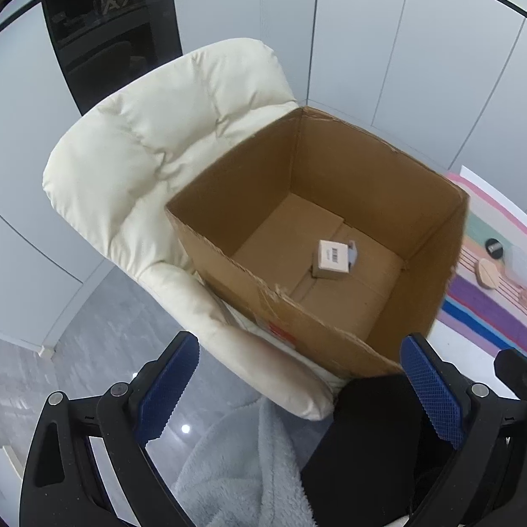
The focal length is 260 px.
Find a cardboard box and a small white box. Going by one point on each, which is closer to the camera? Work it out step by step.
Cardboard box: pixel (311, 176), depth ~ 47.7 cm
Small white box: pixel (329, 262), depth ~ 42.4 cm
Depths: 42.4 < 47.7
Closer to the camera: small white box
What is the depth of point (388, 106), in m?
1.072
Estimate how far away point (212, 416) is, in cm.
69.9
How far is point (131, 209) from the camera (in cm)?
33.5
